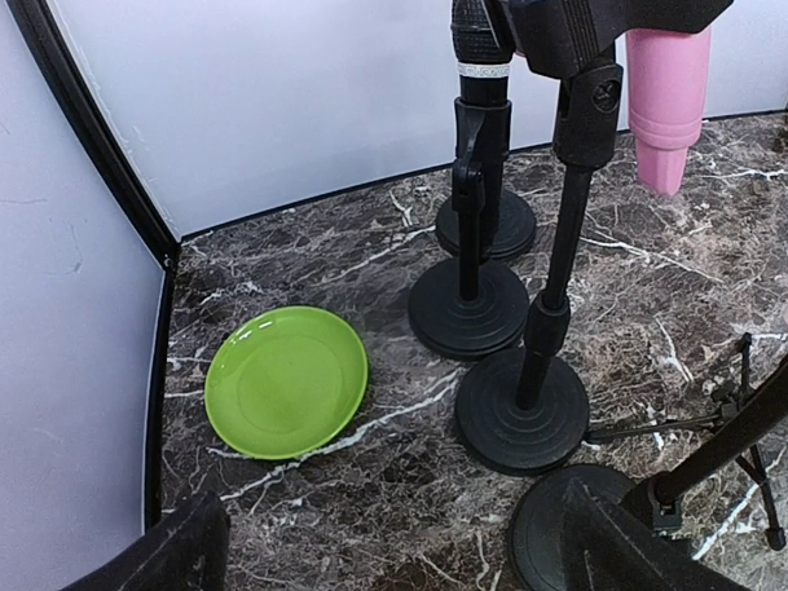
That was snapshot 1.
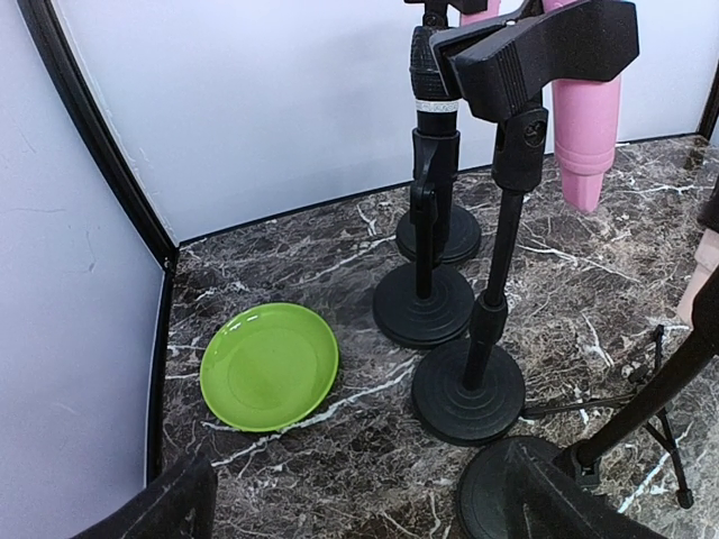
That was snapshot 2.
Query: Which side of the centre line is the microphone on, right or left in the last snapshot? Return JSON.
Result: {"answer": "right"}
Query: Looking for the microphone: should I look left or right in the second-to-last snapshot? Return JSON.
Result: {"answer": "right"}
